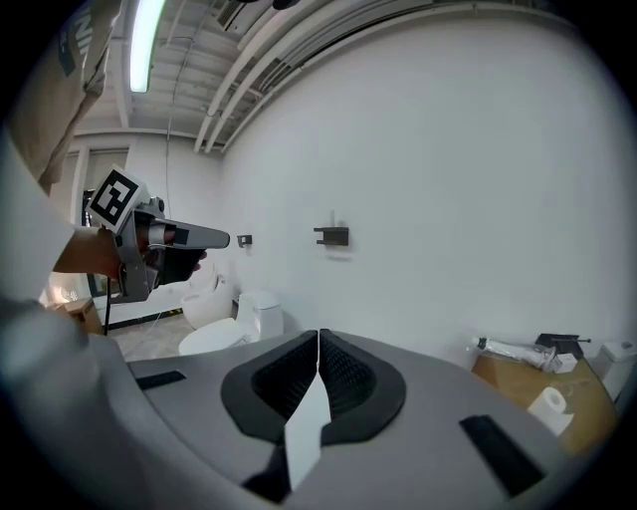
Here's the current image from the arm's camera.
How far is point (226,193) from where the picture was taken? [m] 1.961 m
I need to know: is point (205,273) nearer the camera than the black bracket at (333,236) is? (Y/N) N
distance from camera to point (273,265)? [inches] 51.1 in
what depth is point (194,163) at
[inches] 69.6 in
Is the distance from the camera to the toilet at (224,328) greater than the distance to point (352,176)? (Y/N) Y
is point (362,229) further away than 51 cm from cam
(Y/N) Y
